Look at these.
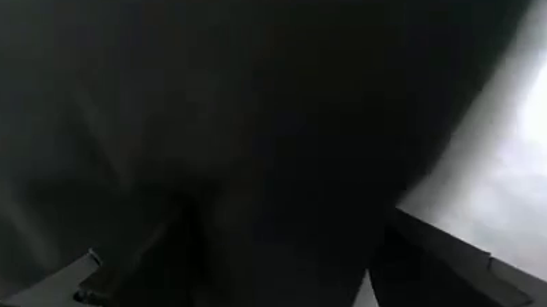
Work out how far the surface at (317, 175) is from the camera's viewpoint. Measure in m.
0.117 m.

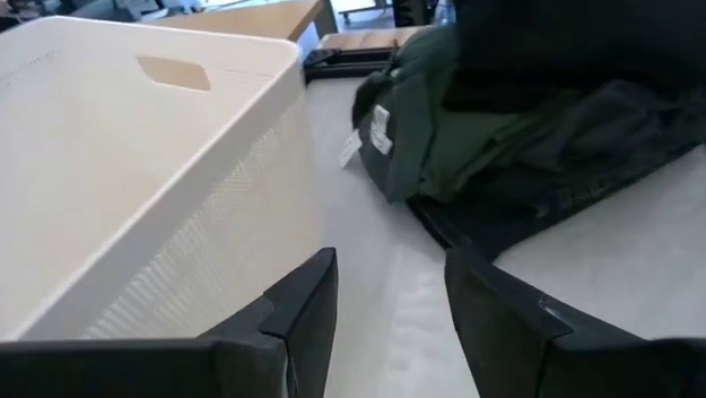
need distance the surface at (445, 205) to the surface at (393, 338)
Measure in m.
0.154 m.

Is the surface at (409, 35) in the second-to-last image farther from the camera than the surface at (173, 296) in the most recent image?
No.

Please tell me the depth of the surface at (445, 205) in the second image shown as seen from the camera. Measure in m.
0.393 m.

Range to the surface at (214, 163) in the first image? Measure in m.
0.126 m.

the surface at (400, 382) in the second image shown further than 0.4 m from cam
No.

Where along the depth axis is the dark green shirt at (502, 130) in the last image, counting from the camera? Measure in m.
0.316 m.

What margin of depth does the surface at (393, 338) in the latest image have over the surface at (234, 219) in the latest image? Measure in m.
0.082 m.

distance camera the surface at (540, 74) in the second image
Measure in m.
0.296 m.

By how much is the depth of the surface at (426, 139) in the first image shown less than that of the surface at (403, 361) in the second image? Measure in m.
0.182 m.

